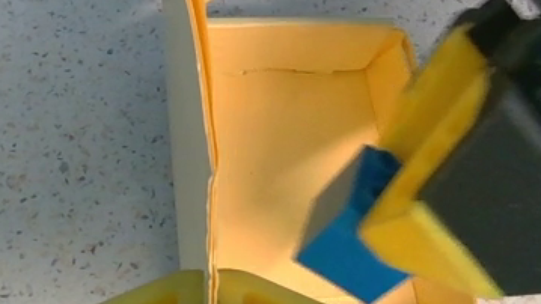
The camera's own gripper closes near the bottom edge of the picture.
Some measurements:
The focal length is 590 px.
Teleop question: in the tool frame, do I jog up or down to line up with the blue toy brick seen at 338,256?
For pointing at the blue toy brick seen at 338,256, the required vertical shift in the gripper's frame is down.
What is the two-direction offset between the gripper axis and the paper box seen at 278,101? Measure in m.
To center the paper box seen at 278,101 on the tool axis, the gripper moves 0.032 m right and 0.064 m down.
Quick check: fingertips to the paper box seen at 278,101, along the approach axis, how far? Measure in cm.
Around 18.5 cm to go.
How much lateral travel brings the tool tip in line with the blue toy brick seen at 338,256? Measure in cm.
For the blue toy brick seen at 338,256: 4.1 cm right.
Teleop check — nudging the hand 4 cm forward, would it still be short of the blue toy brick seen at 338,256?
Yep.
